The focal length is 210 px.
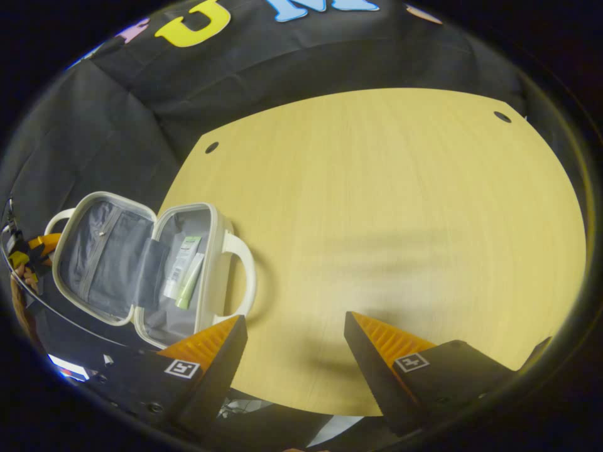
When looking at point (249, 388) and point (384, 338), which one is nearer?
point (384, 338)

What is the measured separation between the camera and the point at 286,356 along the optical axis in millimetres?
237

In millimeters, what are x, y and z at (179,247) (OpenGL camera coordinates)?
(-259, -47, -383)

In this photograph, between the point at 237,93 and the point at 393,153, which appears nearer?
the point at 393,153

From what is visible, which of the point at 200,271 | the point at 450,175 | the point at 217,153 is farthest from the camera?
the point at 217,153

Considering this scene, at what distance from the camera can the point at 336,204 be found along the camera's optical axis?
1.075 ft

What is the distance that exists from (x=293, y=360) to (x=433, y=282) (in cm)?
22.7

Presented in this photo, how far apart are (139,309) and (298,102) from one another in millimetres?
744

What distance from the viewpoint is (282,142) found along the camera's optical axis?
0.460m

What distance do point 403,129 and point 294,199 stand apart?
0.285 m

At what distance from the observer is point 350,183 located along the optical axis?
33.7 centimetres

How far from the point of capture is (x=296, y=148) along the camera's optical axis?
429mm

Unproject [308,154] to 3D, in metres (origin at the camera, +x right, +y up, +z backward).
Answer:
(0.017, 0.167, -0.405)

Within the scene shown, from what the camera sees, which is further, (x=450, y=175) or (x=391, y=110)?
(x=391, y=110)

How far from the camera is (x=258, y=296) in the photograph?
0.988 ft

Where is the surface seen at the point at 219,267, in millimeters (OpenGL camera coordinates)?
(-118, -67, -278)

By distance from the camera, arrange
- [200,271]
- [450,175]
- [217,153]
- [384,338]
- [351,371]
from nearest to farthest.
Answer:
[384,338] < [351,371] < [450,175] < [200,271] < [217,153]

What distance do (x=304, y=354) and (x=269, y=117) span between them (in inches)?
26.27

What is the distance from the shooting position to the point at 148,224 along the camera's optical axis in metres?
0.397

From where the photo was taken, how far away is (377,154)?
34.4 centimetres

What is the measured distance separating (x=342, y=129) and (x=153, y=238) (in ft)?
1.568

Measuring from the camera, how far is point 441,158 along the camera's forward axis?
292mm
